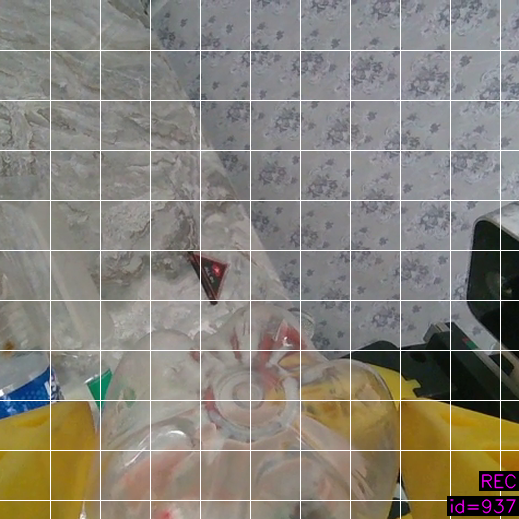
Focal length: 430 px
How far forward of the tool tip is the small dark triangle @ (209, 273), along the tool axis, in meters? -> ~0.384 metres
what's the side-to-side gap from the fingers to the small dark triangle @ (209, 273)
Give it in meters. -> left: 0.037 metres
